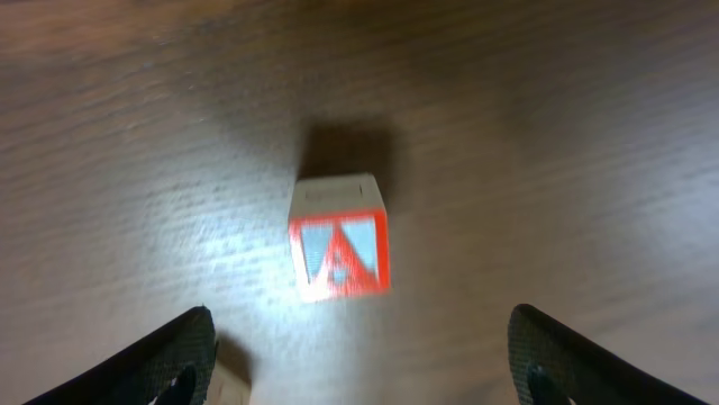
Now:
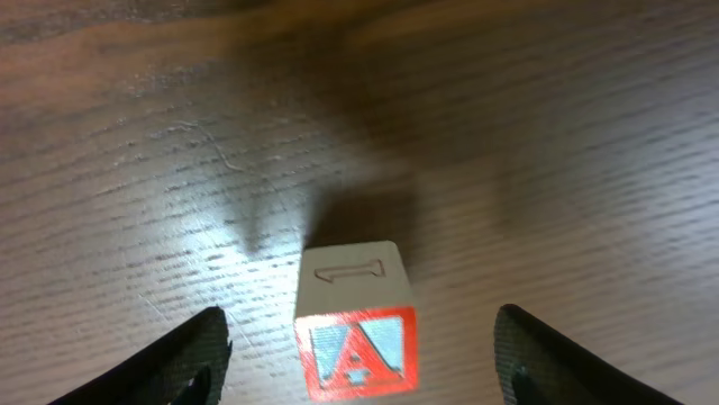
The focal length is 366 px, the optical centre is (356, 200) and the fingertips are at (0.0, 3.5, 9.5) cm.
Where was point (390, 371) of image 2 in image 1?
[366, 272]
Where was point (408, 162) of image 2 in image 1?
[384, 103]
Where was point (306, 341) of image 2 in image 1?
[296, 239]
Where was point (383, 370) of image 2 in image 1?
[361, 271]
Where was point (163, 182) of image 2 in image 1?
[181, 120]
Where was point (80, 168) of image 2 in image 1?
[113, 105]
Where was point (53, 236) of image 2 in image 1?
[87, 166]
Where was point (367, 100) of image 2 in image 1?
[350, 50]
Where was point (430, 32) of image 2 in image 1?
out of view
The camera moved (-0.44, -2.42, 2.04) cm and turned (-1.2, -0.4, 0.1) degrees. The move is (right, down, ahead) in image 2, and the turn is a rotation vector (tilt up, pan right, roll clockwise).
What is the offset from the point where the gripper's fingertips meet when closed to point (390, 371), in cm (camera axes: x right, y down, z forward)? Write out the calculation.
In image 1: (366, 272)
Lens distortion: small
With the camera's turn undone = (366, 272) rotated by (1.2, 0.4, -0.1) degrees = (369, 264)
Disparity in y = 264 − 371 = -107 px
Pixels from centre = 264 − 200 = 64 px
Depth = (focal length × move down − pixels from centre × move ahead) ÷ disparity = (366 × (-2.42) − 64 × 2.04) ÷ (-107) = (-885.72 − 130.56) ÷ (-107) = -1016.28 ÷ (-107) = 9.5 cm
Right of the camera = (x − centre x) × depth ÷ focal length = (390 − 356) × 9.5 ÷ 366 = 0.9 cm
Down from the camera = (y − centre y) × depth ÷ focal length = (371 − 200) × 9.5 ÷ 366 = 4.4 cm
Offset = (right, down, depth) − fingertips = (0.9, 4.4, 9.5) − (0.0, 3.5, 9.5) = (0.9, 0.9, 0.0) cm
Between the fingers? yes
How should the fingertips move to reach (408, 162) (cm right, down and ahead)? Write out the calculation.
In image 1: (384, 103)
Lens distortion: small
With the camera's turn undone = (384, 103) rotated by (1.2, 0.4, -0.1) degrees = (387, 95)
Disparity in y = 95 − 162 = -67 px
Pixels from centre = 95 − 200 = -105 px
Depth = (focal length × move down − pixels from centre × move ahead) ÷ disparity = (366 × (-2.42) − (-105) × 2.04) ÷ (-67) = (-885.72 − (-214.2)) ÷ (-67) = -671.52 ÷ (-67) = 10.0 cm
Right of the camera = (x − centre x) × depth ÷ focal length = (408 − 356) × 10.0 ÷ 366 = 1.4 cm
Down from the camera = (y − centre y) × depth ÷ focal length = (162 − 200) × 10.0 ÷ 366 = -1.0 cm
Offset = (right, down, depth) − fingertips = (1.4, -1.0, 10.0) − (0.0, 3.5, 9.5) = (1.4, -4.5, 0.5) cm
Between the fingers? no
